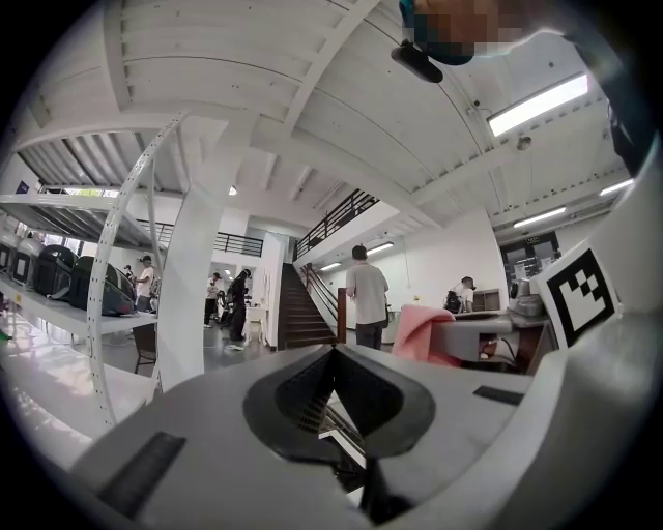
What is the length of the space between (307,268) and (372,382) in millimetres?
5304

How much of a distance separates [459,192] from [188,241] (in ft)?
10.836

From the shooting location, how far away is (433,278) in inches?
108.68

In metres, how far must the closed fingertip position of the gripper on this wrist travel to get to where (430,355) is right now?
0.099

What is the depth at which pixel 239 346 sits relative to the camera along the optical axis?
254.2 cm

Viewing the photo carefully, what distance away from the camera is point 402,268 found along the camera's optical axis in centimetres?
339.3

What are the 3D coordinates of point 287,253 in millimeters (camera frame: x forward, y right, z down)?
(6504, -1869, -487)

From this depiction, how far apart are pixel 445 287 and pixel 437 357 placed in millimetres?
3179

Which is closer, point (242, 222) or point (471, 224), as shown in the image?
point (471, 224)

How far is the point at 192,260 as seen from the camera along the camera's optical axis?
70.5cm

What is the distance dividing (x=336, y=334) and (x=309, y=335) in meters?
0.675

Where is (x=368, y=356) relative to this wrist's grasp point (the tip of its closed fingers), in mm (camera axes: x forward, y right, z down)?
(-26, 14, 2)

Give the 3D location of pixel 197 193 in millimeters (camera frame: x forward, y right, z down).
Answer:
(756, -850, -455)

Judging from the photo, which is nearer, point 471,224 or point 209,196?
point 209,196

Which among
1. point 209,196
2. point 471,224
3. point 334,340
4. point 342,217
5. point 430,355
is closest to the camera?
point 430,355

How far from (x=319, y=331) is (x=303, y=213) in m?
4.795

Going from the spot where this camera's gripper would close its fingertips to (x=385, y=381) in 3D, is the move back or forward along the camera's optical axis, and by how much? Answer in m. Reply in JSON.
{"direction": "back", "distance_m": 0.051}

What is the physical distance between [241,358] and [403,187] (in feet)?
12.065

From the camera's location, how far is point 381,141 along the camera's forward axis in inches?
55.19

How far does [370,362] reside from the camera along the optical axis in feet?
0.250

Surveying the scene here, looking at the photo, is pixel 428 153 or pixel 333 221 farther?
pixel 333 221

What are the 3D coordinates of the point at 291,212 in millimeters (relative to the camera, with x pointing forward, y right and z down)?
(6126, -1628, -2137)

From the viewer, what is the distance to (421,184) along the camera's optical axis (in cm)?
196.1

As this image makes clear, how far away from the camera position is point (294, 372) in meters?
0.067

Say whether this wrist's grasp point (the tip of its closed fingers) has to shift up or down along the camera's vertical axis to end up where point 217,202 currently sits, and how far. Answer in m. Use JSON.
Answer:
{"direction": "up", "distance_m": 0.460}

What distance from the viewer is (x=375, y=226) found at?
9.325 ft

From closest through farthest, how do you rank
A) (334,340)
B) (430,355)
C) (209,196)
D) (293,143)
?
(430,355)
(209,196)
(293,143)
(334,340)
